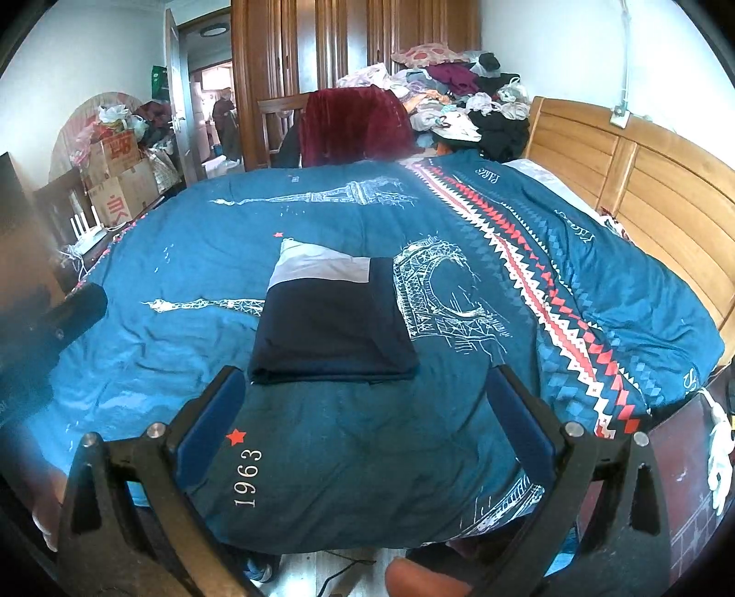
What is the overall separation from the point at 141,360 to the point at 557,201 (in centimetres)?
113.8

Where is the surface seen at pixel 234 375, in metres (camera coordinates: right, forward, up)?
(-0.048, 0.094, -0.031)

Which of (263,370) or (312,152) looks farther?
(312,152)

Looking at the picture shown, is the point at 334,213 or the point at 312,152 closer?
the point at 334,213

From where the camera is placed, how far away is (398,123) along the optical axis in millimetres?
1419

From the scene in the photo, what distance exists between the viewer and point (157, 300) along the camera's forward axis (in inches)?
21.48

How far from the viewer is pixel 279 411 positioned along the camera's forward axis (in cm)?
36.6

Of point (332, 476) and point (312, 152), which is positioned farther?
point (312, 152)

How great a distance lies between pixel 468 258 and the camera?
634 mm

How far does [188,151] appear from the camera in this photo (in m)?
2.084

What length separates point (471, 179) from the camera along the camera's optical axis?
106.5 centimetres

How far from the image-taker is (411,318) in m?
0.511

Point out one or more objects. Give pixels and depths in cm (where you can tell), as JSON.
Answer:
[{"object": "folded garment", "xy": [331, 322], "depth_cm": 46.8}, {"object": "wooden headboard", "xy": [643, 184]}, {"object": "blue Paris-print duvet", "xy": [184, 239], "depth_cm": 74.8}]

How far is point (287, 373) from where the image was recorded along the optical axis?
0.400 meters

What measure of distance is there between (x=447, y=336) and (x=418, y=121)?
149.9cm

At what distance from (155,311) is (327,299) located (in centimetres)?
40.9

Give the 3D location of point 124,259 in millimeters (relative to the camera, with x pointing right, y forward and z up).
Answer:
(-758, 656, 106)

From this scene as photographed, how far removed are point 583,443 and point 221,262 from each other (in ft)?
2.470
